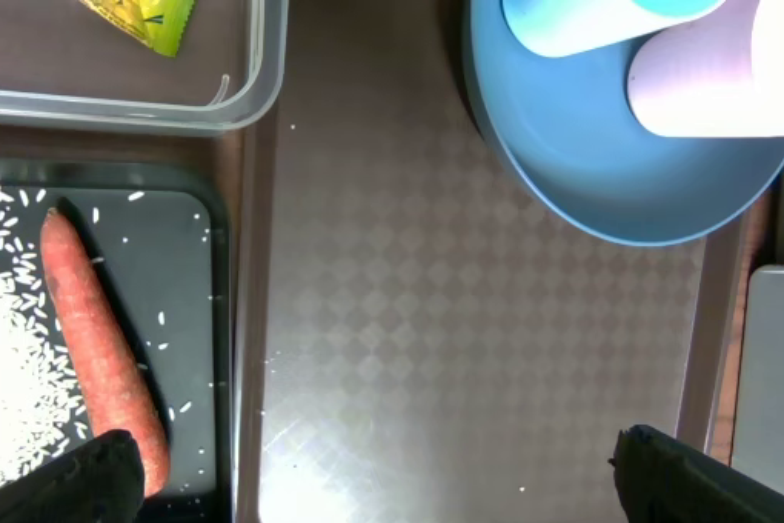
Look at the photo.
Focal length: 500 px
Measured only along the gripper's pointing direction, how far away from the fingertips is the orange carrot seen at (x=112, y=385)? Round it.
4 in

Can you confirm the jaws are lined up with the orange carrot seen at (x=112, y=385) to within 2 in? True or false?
false

